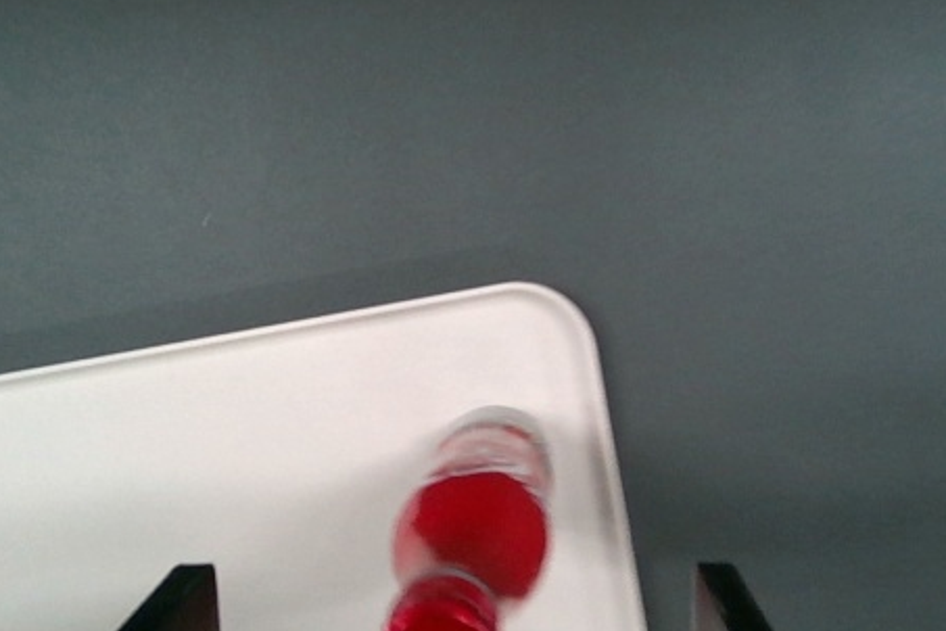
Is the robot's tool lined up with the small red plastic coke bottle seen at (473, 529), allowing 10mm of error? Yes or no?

No

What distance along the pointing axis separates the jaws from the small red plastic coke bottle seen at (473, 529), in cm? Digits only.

8.2

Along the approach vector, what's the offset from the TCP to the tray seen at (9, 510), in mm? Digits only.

212

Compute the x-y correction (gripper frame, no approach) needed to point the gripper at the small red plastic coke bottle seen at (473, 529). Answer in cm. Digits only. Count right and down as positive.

(0.2, 2.5)

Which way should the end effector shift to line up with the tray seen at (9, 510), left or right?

left

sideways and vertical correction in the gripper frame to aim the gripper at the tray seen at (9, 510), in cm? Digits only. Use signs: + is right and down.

(-22.2, 7.3)

